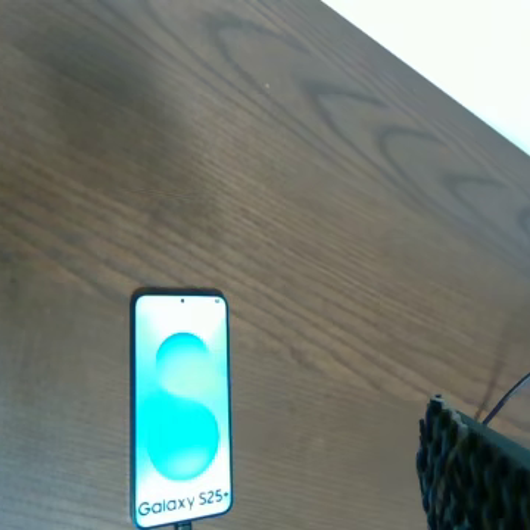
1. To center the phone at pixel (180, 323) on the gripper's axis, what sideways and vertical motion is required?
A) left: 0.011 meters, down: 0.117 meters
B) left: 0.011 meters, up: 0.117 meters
A)
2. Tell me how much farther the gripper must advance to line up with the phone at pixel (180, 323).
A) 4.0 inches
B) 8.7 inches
B)
